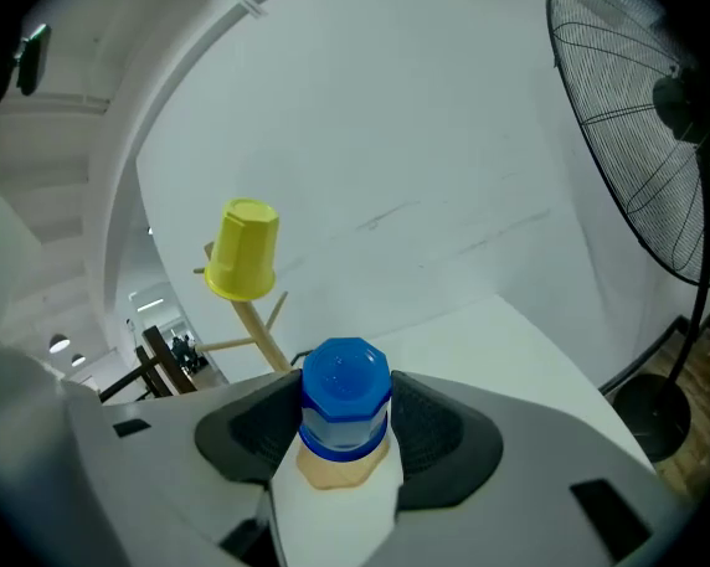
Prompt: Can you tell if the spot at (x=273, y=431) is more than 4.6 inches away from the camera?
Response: Nope

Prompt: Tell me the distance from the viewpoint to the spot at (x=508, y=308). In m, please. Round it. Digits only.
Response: 0.34

